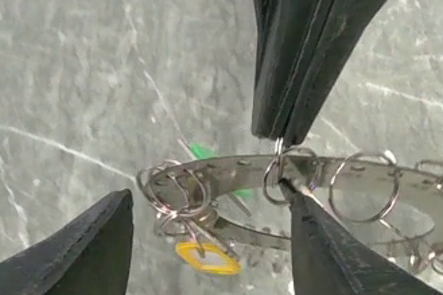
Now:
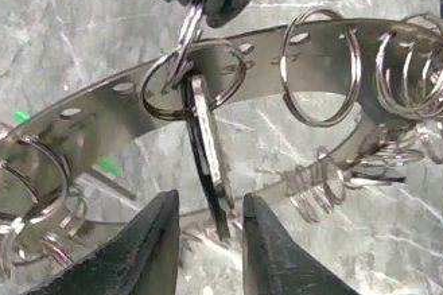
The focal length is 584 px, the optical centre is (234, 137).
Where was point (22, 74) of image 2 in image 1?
[115, 113]
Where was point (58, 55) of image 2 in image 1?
[144, 92]
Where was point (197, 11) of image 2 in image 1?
moved
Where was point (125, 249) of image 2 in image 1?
on the gripper
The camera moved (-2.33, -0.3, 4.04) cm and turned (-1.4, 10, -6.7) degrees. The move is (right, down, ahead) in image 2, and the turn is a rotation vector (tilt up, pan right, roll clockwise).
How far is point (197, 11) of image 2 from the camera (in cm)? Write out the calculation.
Match in image 1: it moved, so can't triangulate
Depth by eye ≈ 8.5 cm
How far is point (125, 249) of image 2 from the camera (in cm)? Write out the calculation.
Match in image 1: it moves with the camera, so can't triangulate
Depth by eye ≈ 10.2 cm
